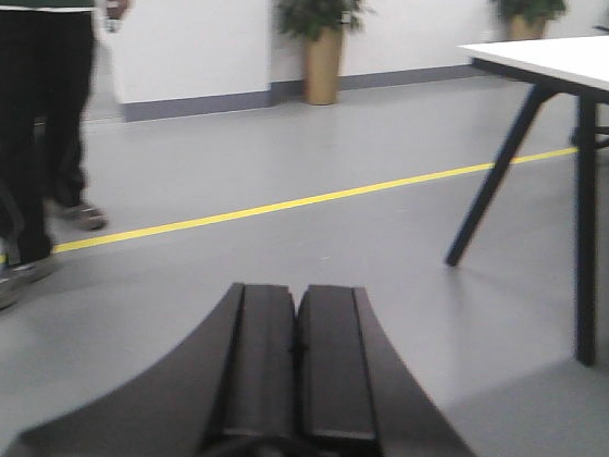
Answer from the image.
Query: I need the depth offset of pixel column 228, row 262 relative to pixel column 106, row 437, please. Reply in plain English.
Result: by 1.79 m
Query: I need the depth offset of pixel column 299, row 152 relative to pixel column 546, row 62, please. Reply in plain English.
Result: by 1.60 m
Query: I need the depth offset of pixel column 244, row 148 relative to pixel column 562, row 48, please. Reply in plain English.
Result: by 1.45 m
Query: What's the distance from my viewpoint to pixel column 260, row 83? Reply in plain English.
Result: Its depth is about 3.50 m.
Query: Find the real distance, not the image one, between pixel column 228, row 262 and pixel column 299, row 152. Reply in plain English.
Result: Roughly 1.16 m in a straight line.
